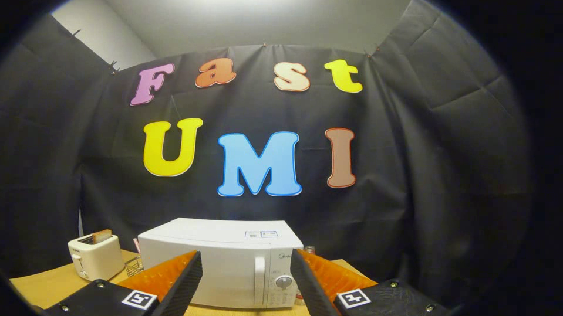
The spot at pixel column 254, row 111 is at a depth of 831 mm.
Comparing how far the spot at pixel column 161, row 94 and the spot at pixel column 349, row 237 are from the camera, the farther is the spot at pixel column 161, row 94.
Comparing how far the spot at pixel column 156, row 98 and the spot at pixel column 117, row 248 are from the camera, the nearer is the spot at pixel column 117, row 248.
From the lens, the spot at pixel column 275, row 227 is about 497 mm away.
